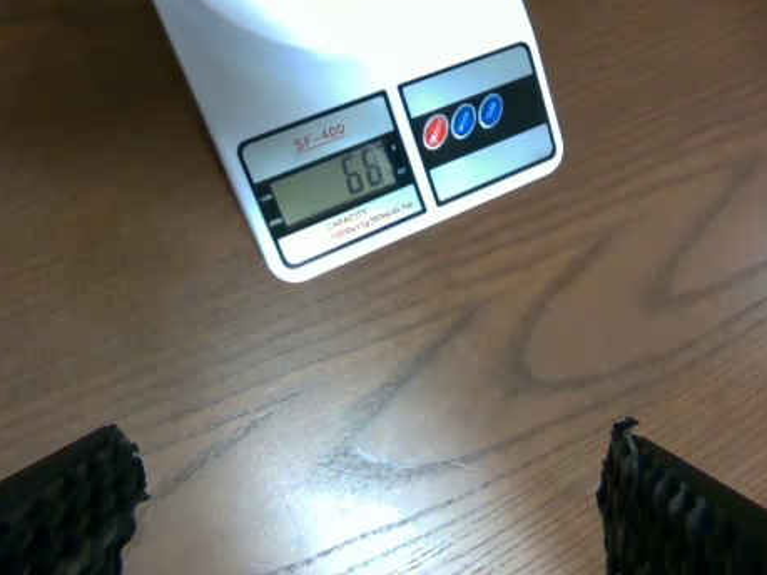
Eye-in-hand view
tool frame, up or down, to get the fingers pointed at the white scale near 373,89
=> up
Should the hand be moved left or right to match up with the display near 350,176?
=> left
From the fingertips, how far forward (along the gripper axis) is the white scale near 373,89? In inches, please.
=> 6.6 inches
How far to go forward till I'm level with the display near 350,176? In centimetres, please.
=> 15.4 centimetres
